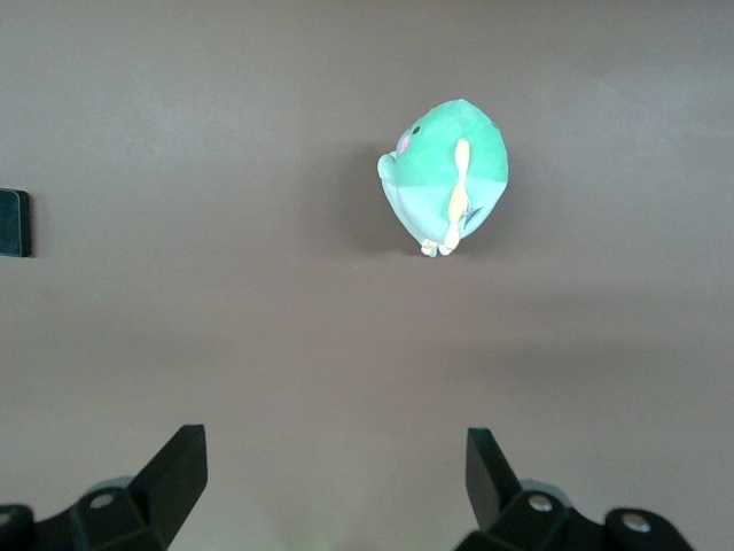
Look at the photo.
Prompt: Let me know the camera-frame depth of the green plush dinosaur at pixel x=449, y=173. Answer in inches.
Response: Approx. 15.1 in

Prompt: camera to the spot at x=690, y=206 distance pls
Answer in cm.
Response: Approx. 54.6 cm

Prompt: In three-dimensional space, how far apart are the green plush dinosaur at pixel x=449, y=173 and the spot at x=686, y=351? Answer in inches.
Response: Approx. 17.4 in

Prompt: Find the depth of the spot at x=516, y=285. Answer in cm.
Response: Approx. 56.9 cm

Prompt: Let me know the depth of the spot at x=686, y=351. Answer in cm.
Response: Approx. 57.9 cm

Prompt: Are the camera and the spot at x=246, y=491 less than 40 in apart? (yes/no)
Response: Yes

